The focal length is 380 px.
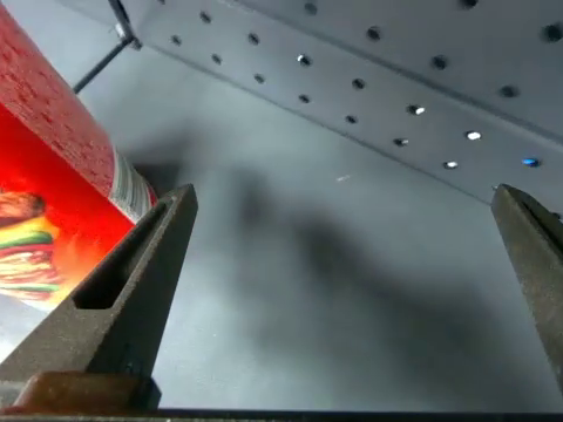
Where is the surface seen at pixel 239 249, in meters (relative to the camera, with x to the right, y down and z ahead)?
(-0.017, 0.016, 0.166)

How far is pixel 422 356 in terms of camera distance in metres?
0.147

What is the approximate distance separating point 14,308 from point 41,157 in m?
0.094

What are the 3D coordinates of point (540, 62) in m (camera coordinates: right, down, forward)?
(0.080, -0.046, 0.112)

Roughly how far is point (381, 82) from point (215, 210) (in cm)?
8.9

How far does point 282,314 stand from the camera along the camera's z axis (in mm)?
155

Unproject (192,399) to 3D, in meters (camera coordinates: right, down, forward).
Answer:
(-0.033, 0.071, 0.147)

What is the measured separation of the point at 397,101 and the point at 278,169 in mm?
61

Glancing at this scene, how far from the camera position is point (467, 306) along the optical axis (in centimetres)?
15.4

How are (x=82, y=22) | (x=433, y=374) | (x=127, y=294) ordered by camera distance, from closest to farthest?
(x=127, y=294), (x=433, y=374), (x=82, y=22)

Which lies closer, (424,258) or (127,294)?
(127,294)

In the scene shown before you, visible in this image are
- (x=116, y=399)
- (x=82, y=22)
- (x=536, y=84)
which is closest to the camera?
(x=116, y=399)

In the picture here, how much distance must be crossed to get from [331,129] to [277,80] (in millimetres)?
34

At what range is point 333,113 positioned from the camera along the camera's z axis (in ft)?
0.582

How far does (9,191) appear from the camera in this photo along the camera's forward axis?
101mm

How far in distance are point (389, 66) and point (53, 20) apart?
0.206 meters

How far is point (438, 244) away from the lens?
0.540 feet

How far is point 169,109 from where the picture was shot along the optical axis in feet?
0.638

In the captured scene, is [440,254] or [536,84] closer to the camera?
[536,84]

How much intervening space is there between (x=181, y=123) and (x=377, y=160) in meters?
0.096

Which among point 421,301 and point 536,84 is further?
point 421,301

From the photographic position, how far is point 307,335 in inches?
5.98

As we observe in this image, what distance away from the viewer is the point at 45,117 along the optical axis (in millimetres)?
106
